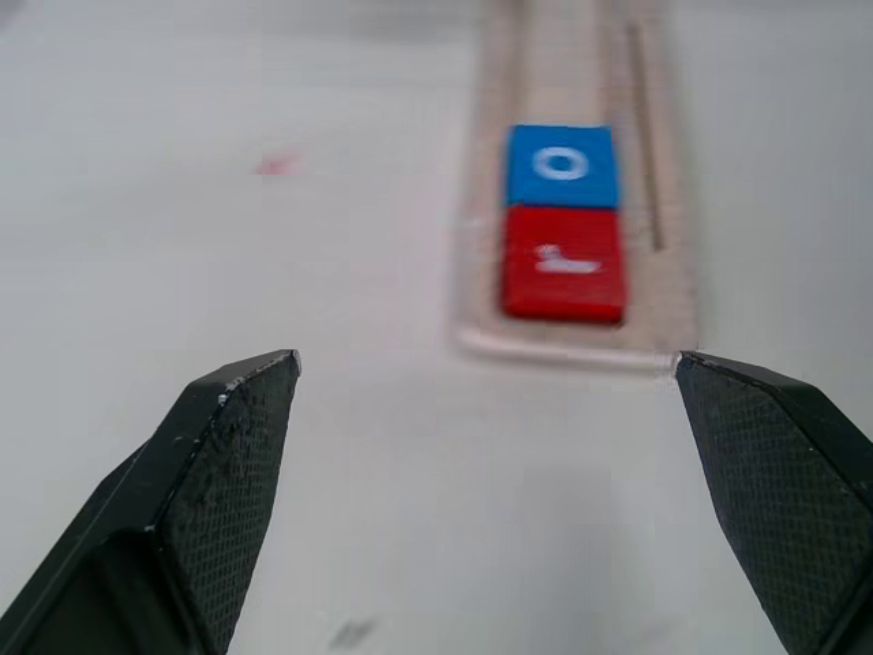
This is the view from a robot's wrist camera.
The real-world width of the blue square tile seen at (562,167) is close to 31 mm.
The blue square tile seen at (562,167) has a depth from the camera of 156 mm.
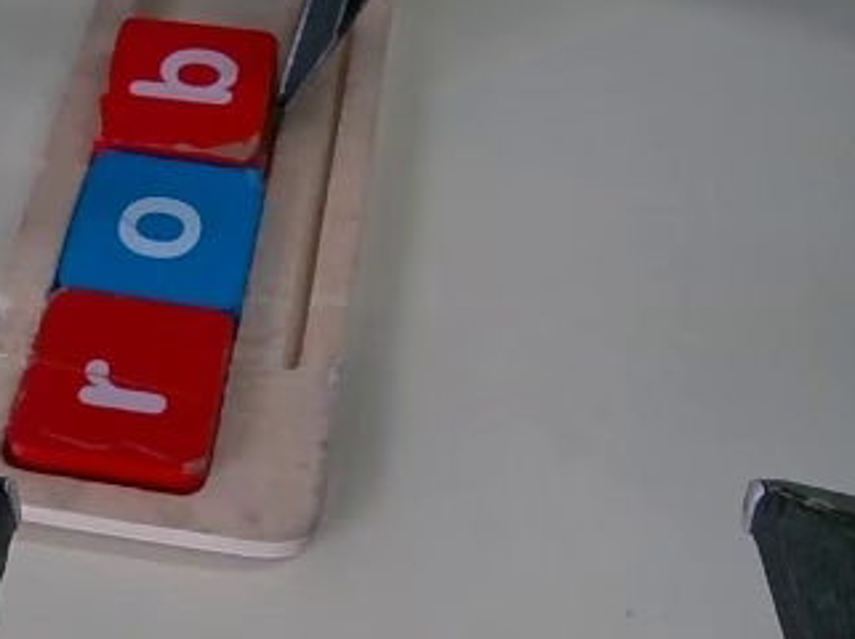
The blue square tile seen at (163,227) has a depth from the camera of 181 mm.
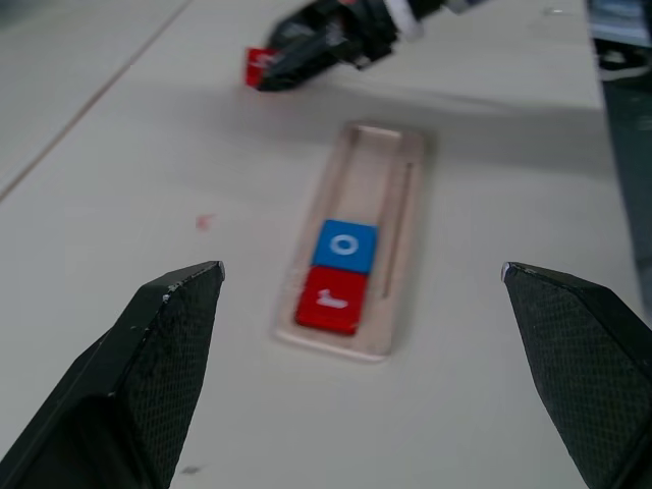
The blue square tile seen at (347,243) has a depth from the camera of 219 mm.
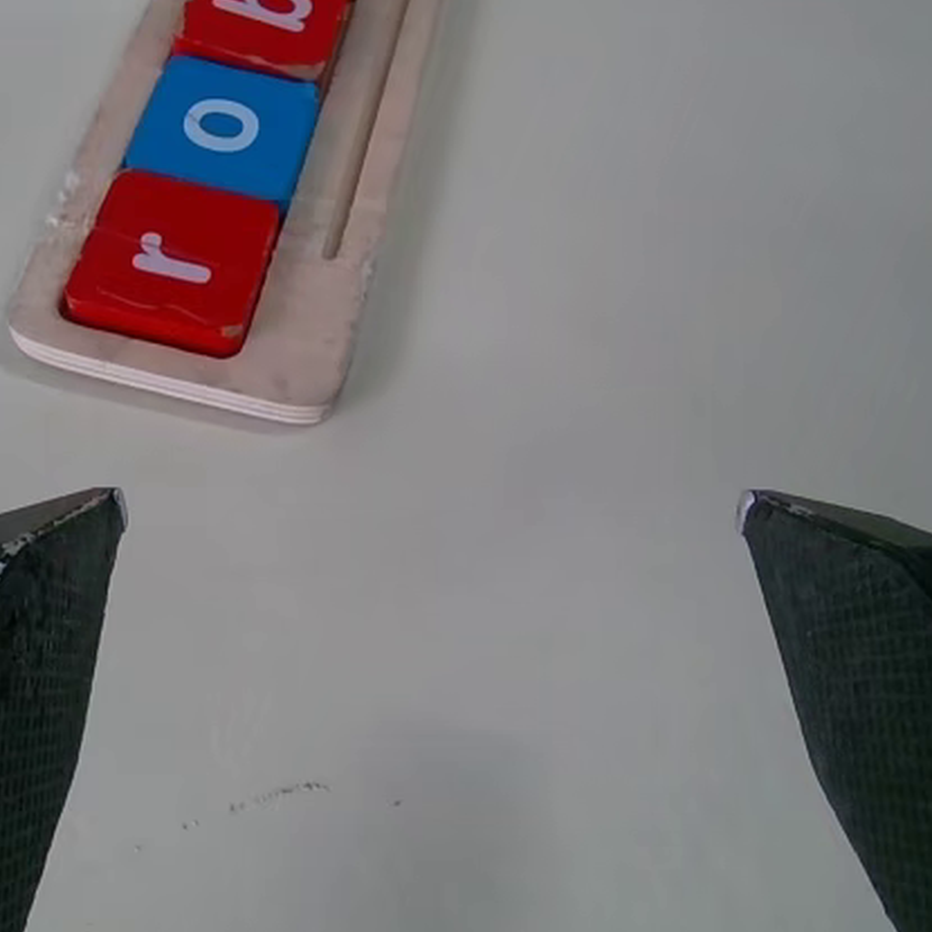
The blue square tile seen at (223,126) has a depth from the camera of 168 mm.
